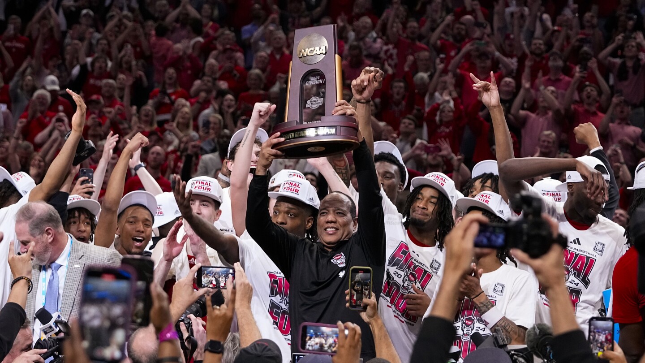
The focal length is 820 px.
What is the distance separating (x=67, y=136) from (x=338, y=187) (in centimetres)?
201

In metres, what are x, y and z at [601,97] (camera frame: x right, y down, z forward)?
(3.56, -1.07, 10.51)

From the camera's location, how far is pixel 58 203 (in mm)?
5727

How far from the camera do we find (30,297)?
5105mm

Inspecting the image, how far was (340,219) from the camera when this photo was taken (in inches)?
195

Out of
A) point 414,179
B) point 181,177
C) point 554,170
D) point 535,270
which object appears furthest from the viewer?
point 181,177

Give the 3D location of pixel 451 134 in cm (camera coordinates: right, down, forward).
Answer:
(151, -55, 964)

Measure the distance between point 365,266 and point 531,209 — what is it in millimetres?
2125

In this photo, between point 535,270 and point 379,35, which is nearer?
point 535,270

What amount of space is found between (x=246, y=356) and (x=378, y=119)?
290 inches

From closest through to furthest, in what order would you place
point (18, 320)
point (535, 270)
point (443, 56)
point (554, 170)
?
1. point (535, 270)
2. point (18, 320)
3. point (554, 170)
4. point (443, 56)

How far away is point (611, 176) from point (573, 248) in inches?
34.2

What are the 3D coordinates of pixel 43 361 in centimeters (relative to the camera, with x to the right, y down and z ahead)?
(-142, 92, 419)

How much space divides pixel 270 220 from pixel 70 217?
222 cm

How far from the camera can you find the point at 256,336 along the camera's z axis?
401cm

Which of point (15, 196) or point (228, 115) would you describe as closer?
point (15, 196)

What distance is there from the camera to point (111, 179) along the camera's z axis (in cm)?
602

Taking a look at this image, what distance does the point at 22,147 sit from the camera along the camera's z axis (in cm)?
930

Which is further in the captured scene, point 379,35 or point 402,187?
point 379,35

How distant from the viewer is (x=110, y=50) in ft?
41.5

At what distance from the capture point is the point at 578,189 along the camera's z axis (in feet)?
18.0

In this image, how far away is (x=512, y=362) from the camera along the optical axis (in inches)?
153

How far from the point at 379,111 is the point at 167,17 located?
457cm
